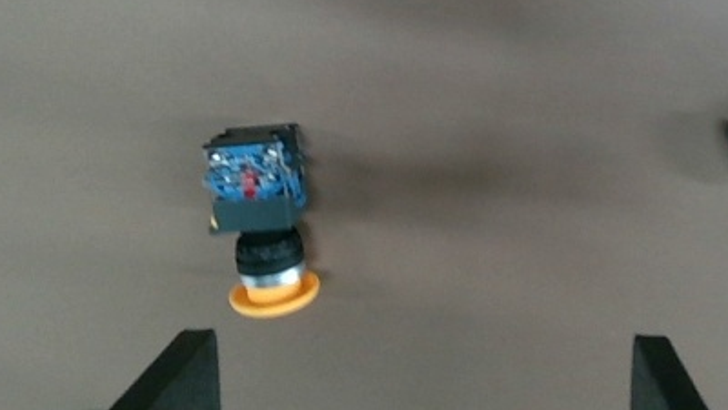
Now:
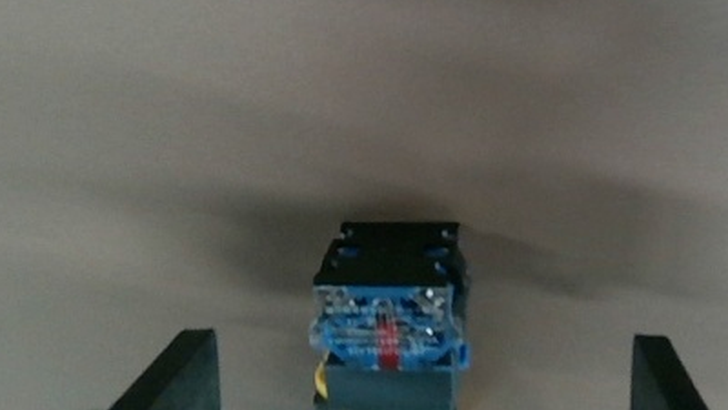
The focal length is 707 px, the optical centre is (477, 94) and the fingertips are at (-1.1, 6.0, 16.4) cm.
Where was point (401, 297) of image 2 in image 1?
[252, 153]
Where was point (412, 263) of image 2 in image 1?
[261, 136]
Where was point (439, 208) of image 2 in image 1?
[283, 113]
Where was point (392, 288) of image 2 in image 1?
[246, 147]
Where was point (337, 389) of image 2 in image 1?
[222, 218]
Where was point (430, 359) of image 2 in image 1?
[273, 191]
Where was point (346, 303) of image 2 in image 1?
[222, 158]
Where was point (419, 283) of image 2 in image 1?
[261, 142]
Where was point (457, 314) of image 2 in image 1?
[290, 166]
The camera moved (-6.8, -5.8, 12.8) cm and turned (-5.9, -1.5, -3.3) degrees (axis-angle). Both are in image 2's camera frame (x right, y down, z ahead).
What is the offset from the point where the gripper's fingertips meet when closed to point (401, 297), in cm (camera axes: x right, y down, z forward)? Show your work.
Match in image 1: (252, 153)
Lens distortion: small
Corrected for the turn = (252, 153) rotated by (5.9, 1.5, 3.3) degrees = (272, 68)
Parallax in y = 68 - 297 = -229 px
Pixels from centre = 68 - 94 = -26 px
Depth = (focal length * move down - pixels from centre * move ahead) / parallax = (707 * (-5.8) - (-26) * 12.8) / (-229) = (-4100.6 - (-332.8)) / (-229) = -3767.8 / (-229) = 16.5 cm
Right of the camera = (x - centre x) * depth / focal length = (401 - 477) * 16.5 / 707 = -1.8 cm
Down from the camera = (y - centre y) * depth / focal length = (297 - 94) * 16.5 / 707 = 4.7 cm
From the fingertips = (right, down, depth) - fingertips = (-1.8, 4.7, 16.5) - (-1.1, 6.0, 16.4) = (-0.7, -1.3, 0.1) cm
Between the fingers? maybe
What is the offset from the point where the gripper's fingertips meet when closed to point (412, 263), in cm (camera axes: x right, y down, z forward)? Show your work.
Match in image 1: (261, 136)
Lens distortion: small
Corrected for the turn = (261, 136) rotated by (5.9, 1.5, 3.3) degrees = (281, 51)
Parallax in y = 51 - 263 = -212 px
Pixels from centre = 51 - 94 = -43 px
Depth = (focal length * move down - pixels from centre * move ahead) / parallax = (707 * (-5.8) - (-43) * 12.8) / (-212) = (-4100.6 - (-550.4)) / (-212) = -3550.2 / (-212) = 16.7 cm
Right of the camera = (x - centre x) * depth / focal length = (412 - 477) * 16.7 / 707 = -1.5 cm
Down from the camera = (y - centre y) * depth / focal length = (263 - 94) * 16.7 / 707 = 4.0 cm
From the fingertips = (right, down, depth) - fingertips = (-1.5, 4.0, 16.7) - (-1.1, 6.0, 16.4) = (-0.4, -2.0, 0.3) cm
Between the fingers? no
